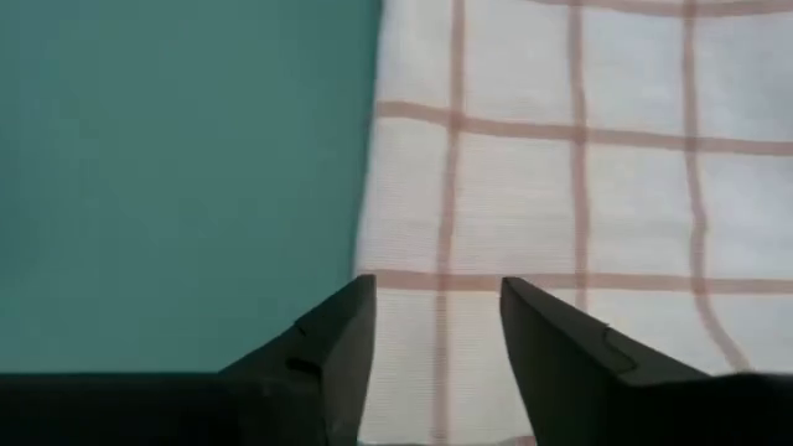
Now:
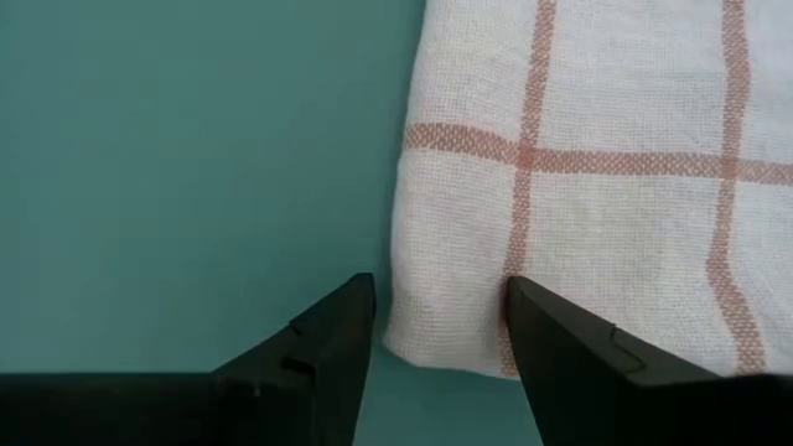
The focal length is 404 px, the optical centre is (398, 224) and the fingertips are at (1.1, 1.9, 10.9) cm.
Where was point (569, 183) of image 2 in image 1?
[474, 299]
